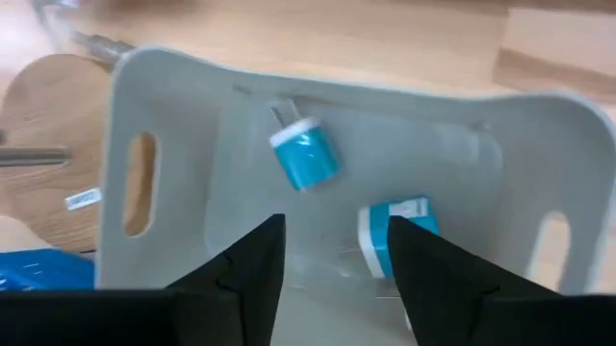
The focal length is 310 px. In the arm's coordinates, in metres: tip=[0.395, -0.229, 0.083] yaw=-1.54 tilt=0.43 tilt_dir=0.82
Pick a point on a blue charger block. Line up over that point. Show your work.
Blue charger block: at (414, 208)
Where the gripper would land: (369, 196)
Gap right in the image ≈ 0.025 m
Gap up in the image ≈ -0.003 m
Image right, in the arm's axes = (cos(yaw), sin(yaw)) = (cos(-1.54), sin(-1.54)) = (0.031, -1.000)
Image up, in the arm's axes = (-sin(yaw), cos(yaw)) = (1.000, 0.031)
Move = gap right * image right + gap up * image up = 0.025 * (0.031, -1.000) + (-0.003) * (1.000, 0.031) = (-0.002, -0.025) m
Target = tip + move = (0.395, -0.229) + (-0.002, -0.025) = (0.393, -0.254) m
Distance to move = sqrt((-0.002)^2 + (-0.025)^2) = 0.025 m
Already lined up (within 0.02 m)? 0.025 >= 0.02, so no
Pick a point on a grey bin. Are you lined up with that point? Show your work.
Grey bin: at (507, 157)
Where the gripper would land: (369, 196)
Gap right in the image ≈ 0.072 m
Gap up in the image ≈ 0.024 m
Image right, in the arm's axes = (cos(yaw), sin(yaw)) = (cos(-1.54), sin(-1.54)) = (0.031, -1.000)
Image up, in the arm's axes = (-sin(yaw), cos(yaw)) = (1.000, 0.031)
Move = gap right * image right + gap up * image up = 0.072 * (0.031, -1.000) + 0.024 * (1.000, 0.031) = (0.026, -0.071) m
Target = tip + move = (0.395, -0.229) + (0.026, -0.071) = (0.421, -0.300) m
Distance to move = sqrt(0.026^2 + (-0.071)^2) = 0.076 m
Lined up (within 0.02 m)? 0.076 >= 0.02, so no
